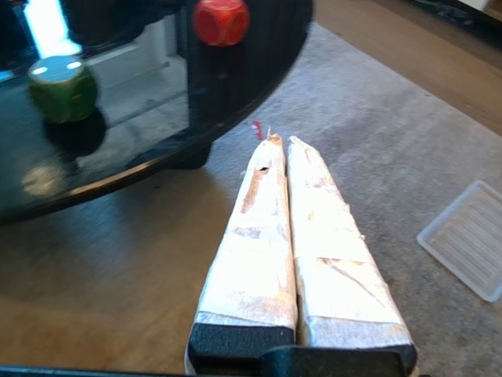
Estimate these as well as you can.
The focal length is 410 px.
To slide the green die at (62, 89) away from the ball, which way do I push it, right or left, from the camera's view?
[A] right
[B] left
[B] left
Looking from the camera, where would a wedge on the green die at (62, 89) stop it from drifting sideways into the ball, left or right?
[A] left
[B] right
[B] right
